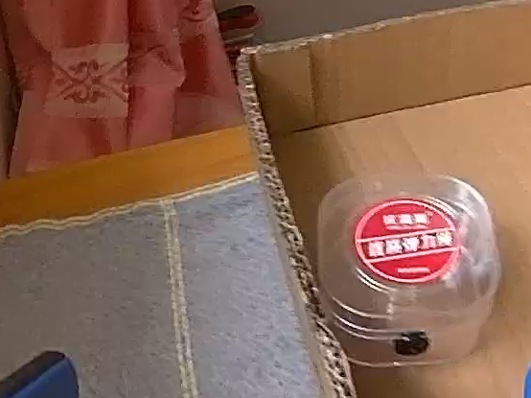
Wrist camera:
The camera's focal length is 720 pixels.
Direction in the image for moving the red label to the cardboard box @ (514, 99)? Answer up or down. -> up
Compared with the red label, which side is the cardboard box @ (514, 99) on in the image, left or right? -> right
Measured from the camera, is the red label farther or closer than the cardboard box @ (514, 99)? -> closer
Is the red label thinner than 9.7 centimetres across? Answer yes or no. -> Yes.
